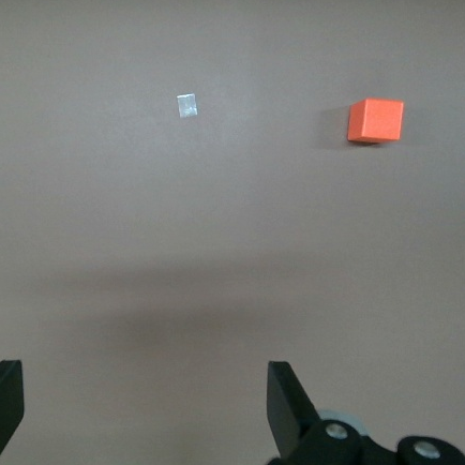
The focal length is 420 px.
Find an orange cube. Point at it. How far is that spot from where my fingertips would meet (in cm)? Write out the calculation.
Where the fingertips would meet: at (146, 370), depth ≈ 16.4 cm
Orange cube: at (376, 121), depth ≈ 51.6 cm
Ahead = object depth - fingertip depth = 51.6 - 16.4 = 35.2 cm
Right of the fingertips ≈ 26.5 cm
Down from the fingertips ≈ -17.7 cm
Total distance = √(ahead² + right² + down²) = √(35.2² + 26.5² + (-17.7)²) = 47.5 cm
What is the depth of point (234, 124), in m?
0.57
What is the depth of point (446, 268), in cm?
58.3
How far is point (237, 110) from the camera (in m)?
0.57
